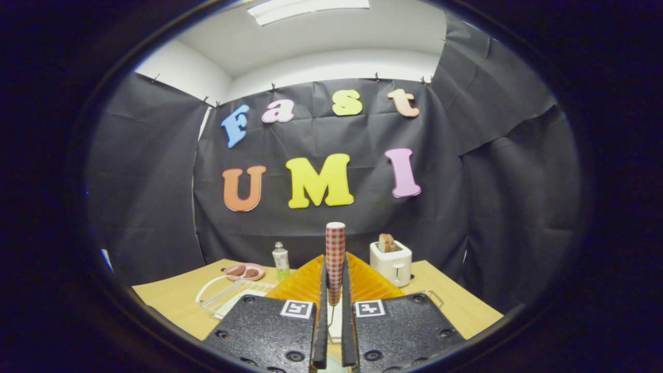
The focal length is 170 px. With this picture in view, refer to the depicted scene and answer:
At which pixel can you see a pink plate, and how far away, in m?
[244,271], 0.628 m

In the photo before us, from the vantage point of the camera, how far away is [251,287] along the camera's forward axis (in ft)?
1.556

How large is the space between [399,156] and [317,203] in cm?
53.2

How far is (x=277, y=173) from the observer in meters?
0.875

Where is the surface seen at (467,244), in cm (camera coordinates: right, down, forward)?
(82.4, 39.0, 74.0)

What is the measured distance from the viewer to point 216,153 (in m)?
0.906

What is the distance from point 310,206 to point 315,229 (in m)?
0.134

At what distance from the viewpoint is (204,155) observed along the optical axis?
0.905 m

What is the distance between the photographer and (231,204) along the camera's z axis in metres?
0.856

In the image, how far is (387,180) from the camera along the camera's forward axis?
2.774ft

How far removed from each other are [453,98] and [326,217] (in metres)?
1.145

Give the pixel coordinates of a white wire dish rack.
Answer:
(228, 295)

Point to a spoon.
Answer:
[335, 259]

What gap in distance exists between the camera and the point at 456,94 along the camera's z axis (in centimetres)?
62.3

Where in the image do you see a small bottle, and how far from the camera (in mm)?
(280, 260), 570 mm

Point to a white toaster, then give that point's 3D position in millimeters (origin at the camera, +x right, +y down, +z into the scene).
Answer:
(391, 263), at (181, 276, 481)

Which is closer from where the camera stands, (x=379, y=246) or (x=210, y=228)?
(x=379, y=246)

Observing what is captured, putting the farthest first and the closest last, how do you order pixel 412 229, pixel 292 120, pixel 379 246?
pixel 292 120 > pixel 412 229 > pixel 379 246

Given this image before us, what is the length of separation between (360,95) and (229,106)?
1.019m

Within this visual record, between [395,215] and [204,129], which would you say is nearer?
[395,215]

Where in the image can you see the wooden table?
(175, 305)

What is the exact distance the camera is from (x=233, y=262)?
757 millimetres

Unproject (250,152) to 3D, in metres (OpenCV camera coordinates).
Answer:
(-0.520, -0.269, 0.898)
